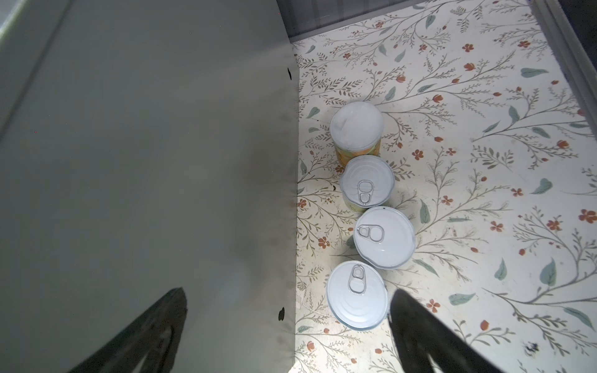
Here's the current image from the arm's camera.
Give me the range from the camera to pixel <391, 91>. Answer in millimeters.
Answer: approx. 398 millimeters
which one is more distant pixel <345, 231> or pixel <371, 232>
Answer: pixel <345, 231>
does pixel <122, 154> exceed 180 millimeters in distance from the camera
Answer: no
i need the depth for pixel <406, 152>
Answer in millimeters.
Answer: approx. 355 millimeters
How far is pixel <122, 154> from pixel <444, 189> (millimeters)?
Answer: approx. 388 millimeters
